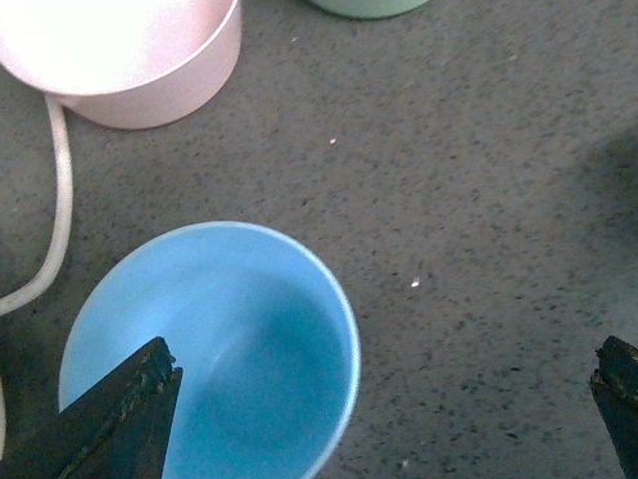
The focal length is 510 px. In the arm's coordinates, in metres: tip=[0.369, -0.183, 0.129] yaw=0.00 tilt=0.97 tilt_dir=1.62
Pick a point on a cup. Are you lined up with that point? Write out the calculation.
Cup: at (250, 313)
Spot straight below the gripper: (368, 414)
Offset right in the image ≈ -0.047 m
Offset up in the image ≈ 0.036 m
Image right, in the arm's axes = (cos(yaw), sin(yaw)) = (cos(0.00), sin(0.00)) = (1.000, 0.000)
Image up, in the arm's axes = (-sin(yaw), cos(yaw)) = (0.000, 1.000)
Move = offset right × image right + offset up × image up = -0.047 × (1.000, 0.000) + 0.036 × (0.000, 1.000) = (-0.047, 0.036) m
Target = tip + move = (0.369, -0.183) + (-0.047, 0.036) = (0.322, -0.147) m
Length of the move = √((-0.047)² + 0.036²) = 0.059 m
Lined up (within 0.02 m)? 0.059 ≥ 0.02, so no
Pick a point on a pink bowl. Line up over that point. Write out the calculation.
Pink bowl: at (114, 17)
Spot straight below the gripper: (368, 414)
Offset right in the image ≈ -0.138 m
Offset up in the image ≈ 0.208 m
Image right, in the arm's axes = (cos(yaw), sin(yaw)) = (cos(0.00), sin(0.00)) = (1.000, 0.000)
Image up, in the arm's axes = (-sin(yaw), cos(yaw)) = (0.000, 1.000)
Move = offset right × image right + offset up × image up = -0.138 × (1.000, 0.000) + 0.208 × (0.000, 1.000) = (-0.138, 0.208) m
Target = tip + move = (0.369, -0.183) + (-0.138, 0.208) = (0.231, 0.025) m
Length of the move = √((-0.138)² + 0.208²) = 0.250 m
Lined up before the move (within 0.02 m)? 0.250 ≥ 0.02, so no
